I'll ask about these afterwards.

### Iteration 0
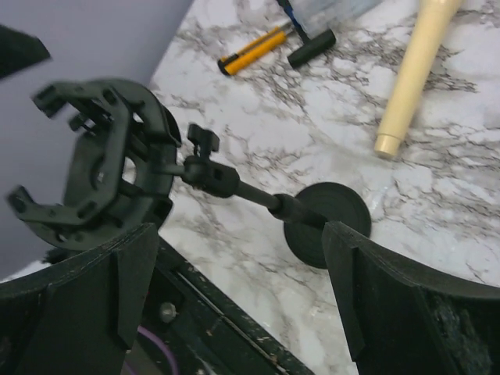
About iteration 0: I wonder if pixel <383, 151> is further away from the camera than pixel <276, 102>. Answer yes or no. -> no

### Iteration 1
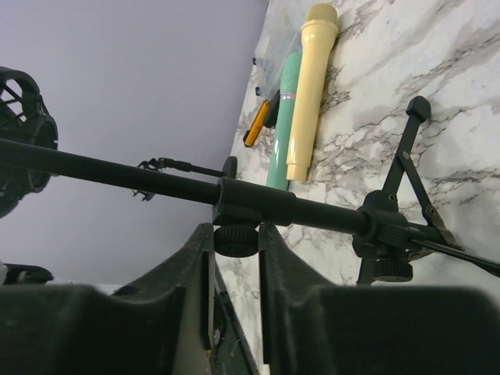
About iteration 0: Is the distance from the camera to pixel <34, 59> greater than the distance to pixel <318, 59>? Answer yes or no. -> no

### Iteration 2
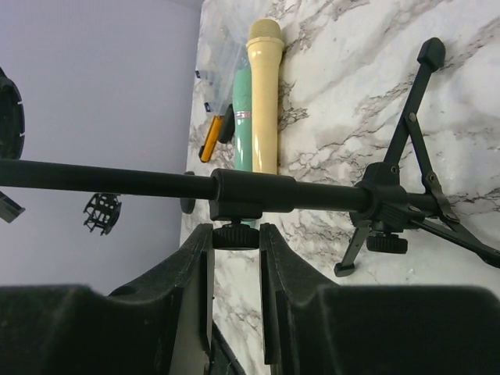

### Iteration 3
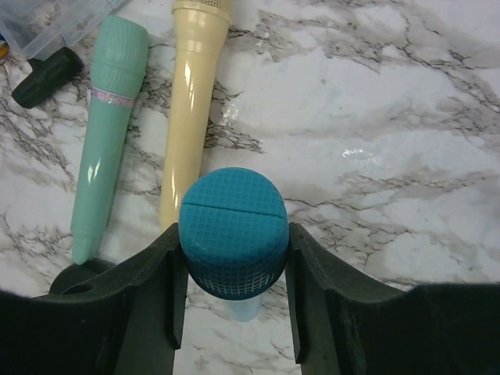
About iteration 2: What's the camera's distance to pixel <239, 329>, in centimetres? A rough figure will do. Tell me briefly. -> 48 cm.
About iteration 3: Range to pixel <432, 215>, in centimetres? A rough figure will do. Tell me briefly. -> About 27 cm.
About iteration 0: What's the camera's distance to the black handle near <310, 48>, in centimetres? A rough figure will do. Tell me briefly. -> Around 44 cm.
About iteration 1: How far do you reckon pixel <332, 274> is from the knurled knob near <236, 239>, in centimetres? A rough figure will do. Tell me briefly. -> Best guess: 21 cm.
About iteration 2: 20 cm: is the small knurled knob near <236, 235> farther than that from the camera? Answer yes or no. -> no
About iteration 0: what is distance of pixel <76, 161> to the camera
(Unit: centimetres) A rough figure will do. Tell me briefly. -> About 22 cm from the camera.
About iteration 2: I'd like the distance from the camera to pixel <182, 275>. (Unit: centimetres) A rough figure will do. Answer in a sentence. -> The depth is 8 cm.
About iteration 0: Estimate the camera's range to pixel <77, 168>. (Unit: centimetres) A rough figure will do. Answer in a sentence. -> The depth is 22 cm.
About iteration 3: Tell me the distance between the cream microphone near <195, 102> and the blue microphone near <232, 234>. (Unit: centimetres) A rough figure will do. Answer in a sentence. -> I get 18 cm.
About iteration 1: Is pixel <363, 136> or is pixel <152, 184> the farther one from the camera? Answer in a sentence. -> Pixel <363, 136> lies farther out.
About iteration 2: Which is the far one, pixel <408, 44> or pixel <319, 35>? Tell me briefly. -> Pixel <319, 35>.
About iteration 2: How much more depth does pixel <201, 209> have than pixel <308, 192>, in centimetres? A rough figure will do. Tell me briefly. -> About 54 cm further away.
